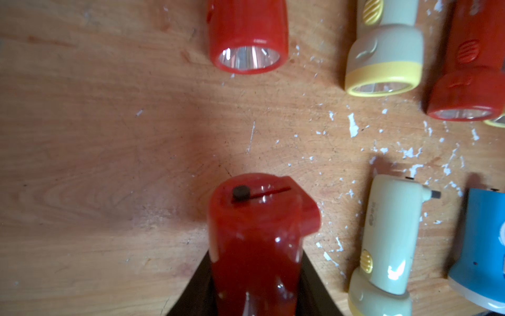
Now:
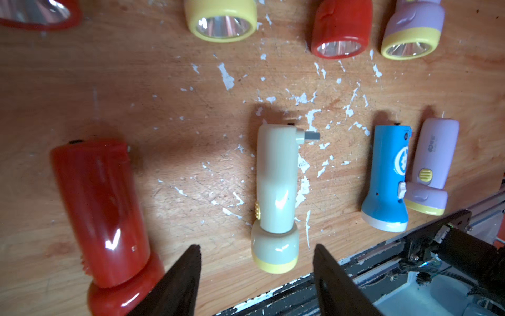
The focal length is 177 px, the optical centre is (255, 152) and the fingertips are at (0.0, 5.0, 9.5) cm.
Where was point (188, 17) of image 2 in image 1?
[358, 78]
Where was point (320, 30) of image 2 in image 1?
[447, 96]
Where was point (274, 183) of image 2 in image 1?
[397, 238]
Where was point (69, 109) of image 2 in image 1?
[231, 139]
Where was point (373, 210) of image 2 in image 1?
[469, 281]
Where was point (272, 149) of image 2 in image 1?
[397, 203]
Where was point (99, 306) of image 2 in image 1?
out of view
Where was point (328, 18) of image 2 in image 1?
[460, 87]
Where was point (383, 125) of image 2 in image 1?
[479, 189]
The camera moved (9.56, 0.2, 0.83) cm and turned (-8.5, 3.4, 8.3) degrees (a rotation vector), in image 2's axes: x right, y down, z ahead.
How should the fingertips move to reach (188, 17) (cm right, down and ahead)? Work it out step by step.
Same point in image 1: (358, 78)
Lens distortion: small
With the camera's turn undone = (358, 78) rotated by (8.5, -3.4, -8.3) degrees = (338, 33)
Disparity in x = 338 - 188 = 150 px
Pixels from centre = 338 - 255 = 83 px
Depth = (focal length * move right - pixels from centre * move ahead) / disparity = (177 * 9.56 - 83 * 0.83) / 150 = (1692.12 - 68.89) / 150 = 1623.23 / 150 = 10.8 cm
Right of the camera: about -4.1 cm
Down from the camera: about -7.8 cm
From the fingertips = (right, down, depth) - fingertips = (-4.1, -7.8, 10.8) - (0.0, 5.0, 9.5) = (-4.1, -12.8, 1.3) cm
Would the fingertips close on that exact spot? no
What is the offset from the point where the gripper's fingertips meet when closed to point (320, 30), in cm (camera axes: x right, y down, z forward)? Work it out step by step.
Same point in image 1: (447, 96)
Lens distortion: small
With the camera's turn undone = (447, 96) rotated by (8.5, -3.4, -8.3) degrees = (426, 43)
Disparity in x = 426 - 320 = 106 px
Pixels from centre = 426 - 255 = 171 px
Depth = (focal length * move right - pixels from centre * move ahead) / disparity = (177 * 9.56 - 171 * 0.83) / 106 = (1692.12 - 141.93) / 106 = 1550.19 / 106 = 14.6 cm
Right of the camera: about 5.4 cm
Down from the camera: about -9.5 cm
From the fingertips = (right, down, depth) - fingertips = (5.4, -9.5, 14.6) - (0.0, 5.0, 9.5) = (5.4, -14.5, 5.1) cm
Would the fingertips close on that exact spot? no
